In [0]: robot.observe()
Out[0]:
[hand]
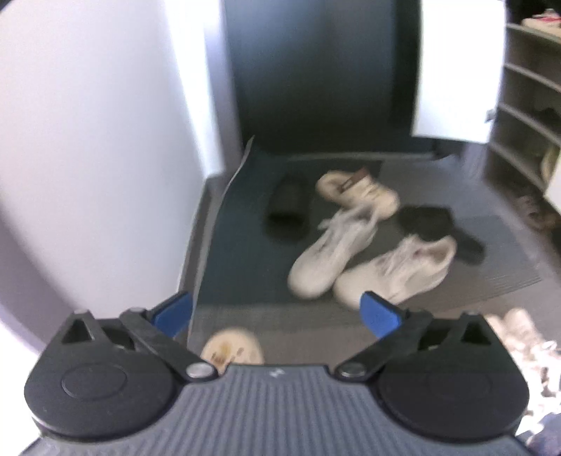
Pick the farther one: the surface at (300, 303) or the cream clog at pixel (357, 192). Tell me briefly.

The farther one is the cream clog at pixel (357, 192).

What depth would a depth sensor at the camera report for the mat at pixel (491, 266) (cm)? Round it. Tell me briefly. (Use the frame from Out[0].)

It's 53 cm away.

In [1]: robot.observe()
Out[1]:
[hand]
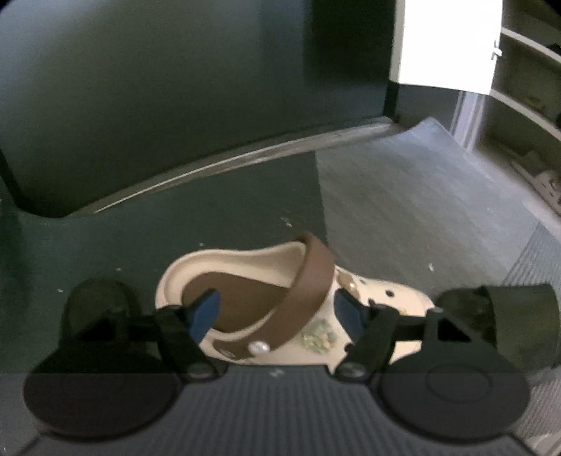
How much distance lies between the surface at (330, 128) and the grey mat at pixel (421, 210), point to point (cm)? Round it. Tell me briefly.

That's roughly 26 cm.

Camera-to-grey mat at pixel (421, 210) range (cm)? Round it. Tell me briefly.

Depth: 31 cm.

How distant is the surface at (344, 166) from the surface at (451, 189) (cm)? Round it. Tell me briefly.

~18 cm

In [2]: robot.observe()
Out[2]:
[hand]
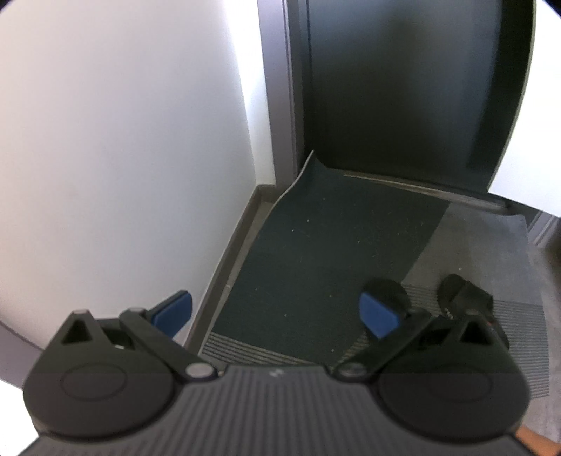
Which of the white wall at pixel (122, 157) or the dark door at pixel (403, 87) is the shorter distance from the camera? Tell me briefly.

That's the white wall.

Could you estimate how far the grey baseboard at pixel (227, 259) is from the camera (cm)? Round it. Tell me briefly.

Maybe 66 cm.

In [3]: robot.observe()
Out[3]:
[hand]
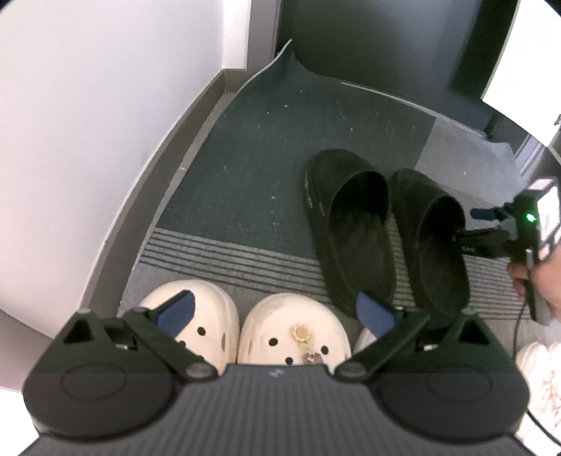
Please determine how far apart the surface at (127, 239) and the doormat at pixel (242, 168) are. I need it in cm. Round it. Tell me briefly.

Roughly 22 cm.

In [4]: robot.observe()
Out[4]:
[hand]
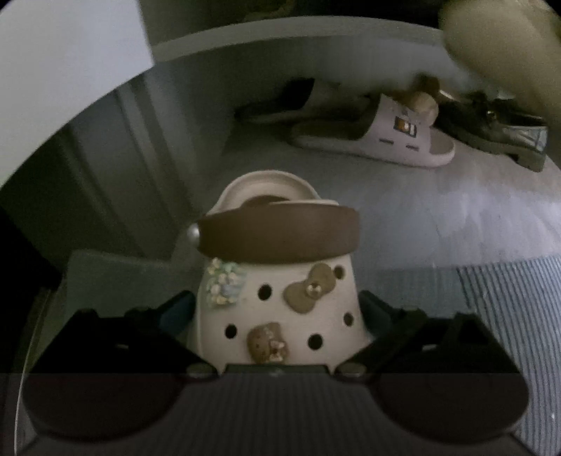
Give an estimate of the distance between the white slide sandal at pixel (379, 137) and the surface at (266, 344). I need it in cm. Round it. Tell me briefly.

About 29 cm apart.

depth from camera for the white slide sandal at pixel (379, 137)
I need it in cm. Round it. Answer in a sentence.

The camera is 29 cm from the white slide sandal at pixel (379, 137).

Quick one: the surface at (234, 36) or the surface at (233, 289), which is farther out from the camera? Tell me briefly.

The surface at (234, 36) is deeper.

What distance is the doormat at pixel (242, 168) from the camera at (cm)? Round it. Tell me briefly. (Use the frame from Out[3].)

43 cm from the camera.

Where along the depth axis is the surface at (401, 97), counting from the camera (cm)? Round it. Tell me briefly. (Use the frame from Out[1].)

The camera is 55 cm from the surface at (401, 97).

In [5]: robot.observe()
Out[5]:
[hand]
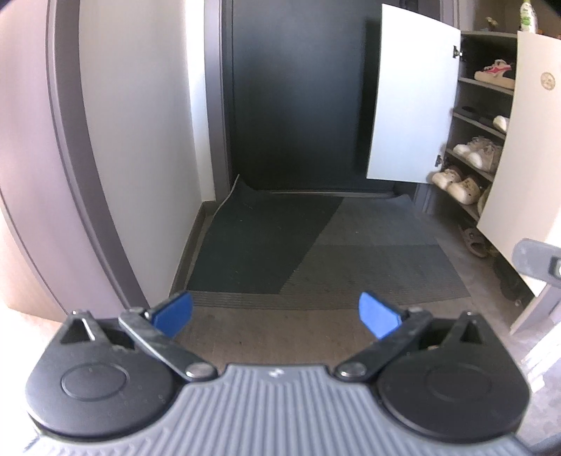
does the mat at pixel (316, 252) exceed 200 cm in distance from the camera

Nope

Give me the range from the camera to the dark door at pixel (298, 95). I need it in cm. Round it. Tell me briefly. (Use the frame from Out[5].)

It's about 101 cm away.

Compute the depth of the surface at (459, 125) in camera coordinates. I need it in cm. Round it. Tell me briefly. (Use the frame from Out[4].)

About 35 cm.

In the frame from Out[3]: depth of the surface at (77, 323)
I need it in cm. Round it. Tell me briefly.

I'd say 7 cm.

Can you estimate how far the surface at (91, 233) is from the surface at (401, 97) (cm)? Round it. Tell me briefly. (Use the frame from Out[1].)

approx 71 cm

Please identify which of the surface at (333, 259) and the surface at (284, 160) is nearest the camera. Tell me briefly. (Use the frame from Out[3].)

The surface at (333, 259) is closer.

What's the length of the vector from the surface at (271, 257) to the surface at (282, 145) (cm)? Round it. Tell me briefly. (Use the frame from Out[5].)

Roughly 55 cm in a straight line.

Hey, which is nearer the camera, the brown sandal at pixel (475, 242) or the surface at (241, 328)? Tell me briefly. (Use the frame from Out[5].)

The surface at (241, 328), it seems.

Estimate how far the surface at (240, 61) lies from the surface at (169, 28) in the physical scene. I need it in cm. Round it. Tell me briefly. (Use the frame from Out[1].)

approx 13 cm

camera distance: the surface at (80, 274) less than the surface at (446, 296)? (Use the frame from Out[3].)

Yep

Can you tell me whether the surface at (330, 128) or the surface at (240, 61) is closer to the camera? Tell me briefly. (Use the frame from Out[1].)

The surface at (240, 61), I think.

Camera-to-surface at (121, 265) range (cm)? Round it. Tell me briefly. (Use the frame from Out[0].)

Approximately 30 cm.

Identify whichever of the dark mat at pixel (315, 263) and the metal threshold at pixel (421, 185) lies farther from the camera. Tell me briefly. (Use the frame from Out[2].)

The farther one is the metal threshold.

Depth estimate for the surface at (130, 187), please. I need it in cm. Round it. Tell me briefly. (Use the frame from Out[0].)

It's about 34 cm away.

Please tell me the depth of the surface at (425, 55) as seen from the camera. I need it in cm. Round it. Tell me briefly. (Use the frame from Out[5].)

Approximately 74 cm.

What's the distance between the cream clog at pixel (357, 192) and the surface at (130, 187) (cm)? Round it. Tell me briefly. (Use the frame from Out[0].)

~57 cm

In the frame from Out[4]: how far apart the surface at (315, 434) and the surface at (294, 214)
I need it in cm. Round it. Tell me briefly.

roughly 8 cm

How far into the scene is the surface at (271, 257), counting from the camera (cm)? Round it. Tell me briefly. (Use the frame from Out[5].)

I'd say 92 cm.

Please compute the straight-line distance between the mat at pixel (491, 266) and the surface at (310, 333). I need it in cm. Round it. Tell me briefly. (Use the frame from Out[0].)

Close to 53 cm.

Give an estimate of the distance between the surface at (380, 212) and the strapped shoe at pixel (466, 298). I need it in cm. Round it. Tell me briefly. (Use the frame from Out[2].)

Looks like 37 cm.

